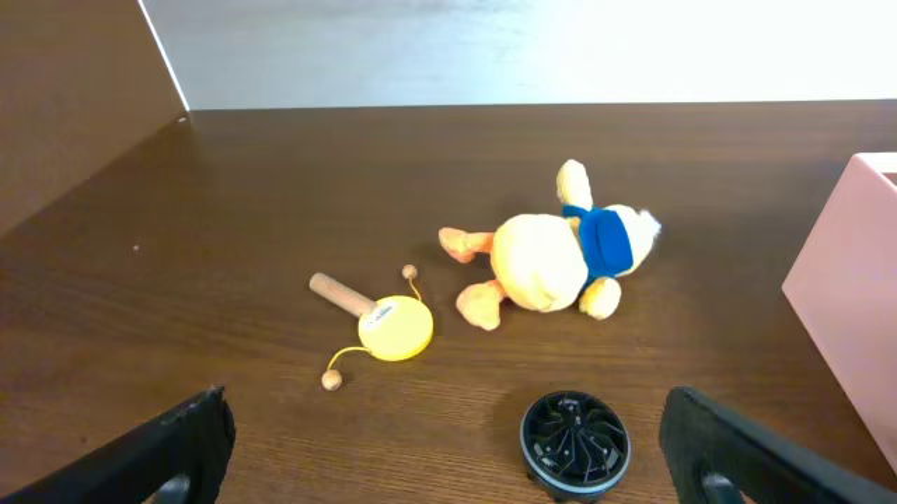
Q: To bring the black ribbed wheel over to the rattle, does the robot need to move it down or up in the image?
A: up
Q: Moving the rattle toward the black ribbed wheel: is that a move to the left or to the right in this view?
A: right
